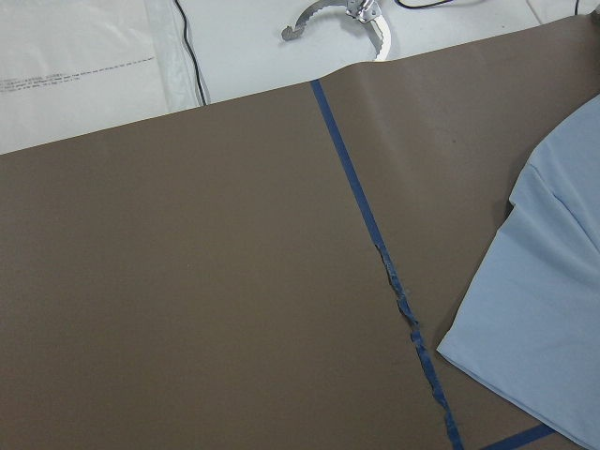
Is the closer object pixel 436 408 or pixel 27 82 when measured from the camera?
pixel 436 408

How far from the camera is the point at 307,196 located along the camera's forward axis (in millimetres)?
440

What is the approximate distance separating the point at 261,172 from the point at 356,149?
0.341 feet

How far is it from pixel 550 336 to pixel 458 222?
0.440 feet

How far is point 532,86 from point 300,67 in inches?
11.66

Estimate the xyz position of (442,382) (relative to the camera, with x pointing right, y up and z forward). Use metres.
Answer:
(0.127, -0.139, 0.389)

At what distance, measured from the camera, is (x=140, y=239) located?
416mm

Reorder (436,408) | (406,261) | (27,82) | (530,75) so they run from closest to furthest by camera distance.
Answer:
(436,408), (406,261), (530,75), (27,82)

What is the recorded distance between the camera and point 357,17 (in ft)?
2.055

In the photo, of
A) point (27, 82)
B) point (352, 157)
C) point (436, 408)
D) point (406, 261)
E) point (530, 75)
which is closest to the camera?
point (436, 408)

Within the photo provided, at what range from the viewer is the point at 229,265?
0.413 metres

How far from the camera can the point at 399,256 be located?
42.5 cm

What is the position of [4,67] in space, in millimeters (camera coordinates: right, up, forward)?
(-402, 217, 588)

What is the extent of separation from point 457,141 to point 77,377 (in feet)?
1.430

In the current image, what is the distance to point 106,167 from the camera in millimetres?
438

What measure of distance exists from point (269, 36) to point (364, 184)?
314 mm

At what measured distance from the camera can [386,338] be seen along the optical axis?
399mm

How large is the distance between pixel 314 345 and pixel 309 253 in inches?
3.38

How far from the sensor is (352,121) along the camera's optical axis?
471 millimetres

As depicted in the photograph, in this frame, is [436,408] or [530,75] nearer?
[436,408]

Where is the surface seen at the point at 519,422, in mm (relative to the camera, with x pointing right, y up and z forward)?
(193, -171, 382)

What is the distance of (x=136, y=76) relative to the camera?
594mm
